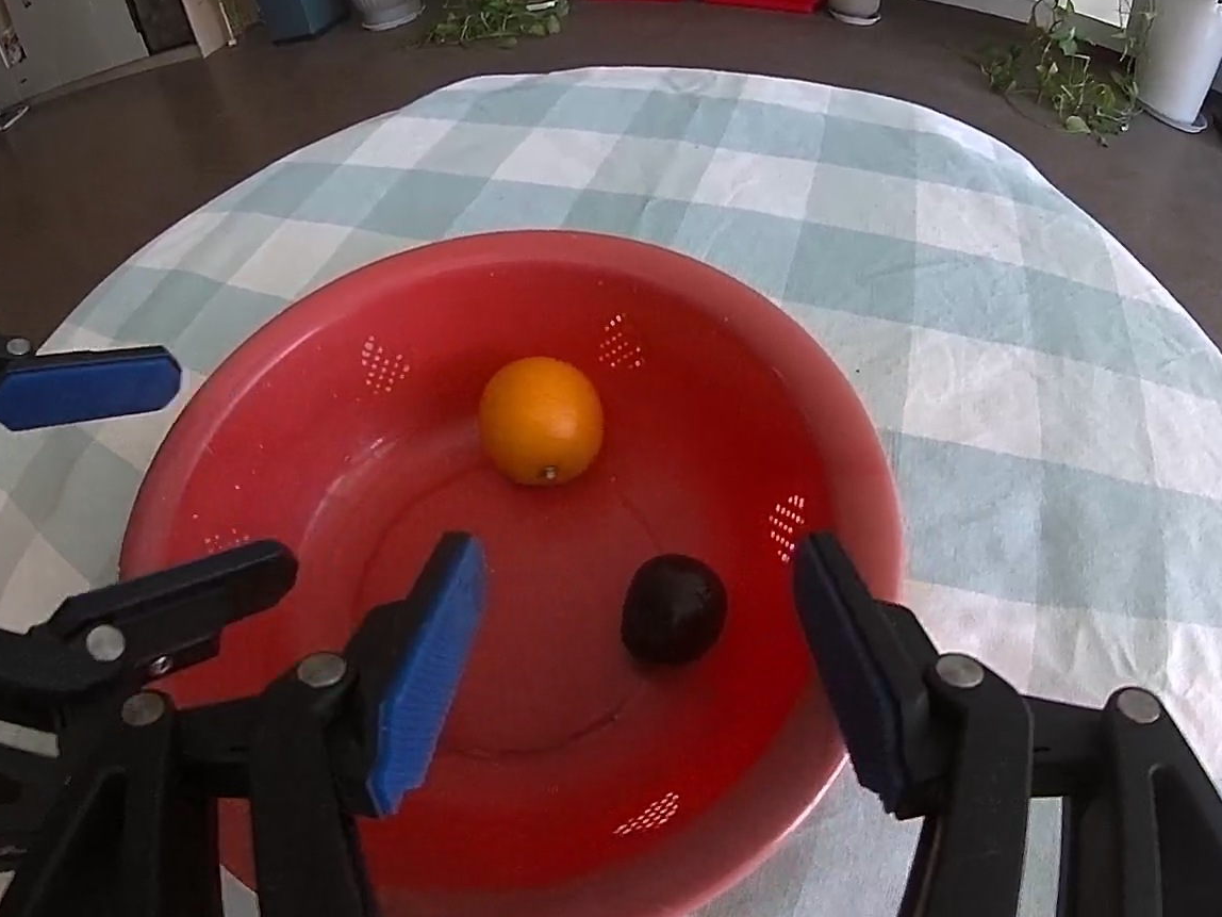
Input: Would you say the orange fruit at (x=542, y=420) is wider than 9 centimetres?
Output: no
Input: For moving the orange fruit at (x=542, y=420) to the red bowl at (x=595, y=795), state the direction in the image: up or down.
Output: down
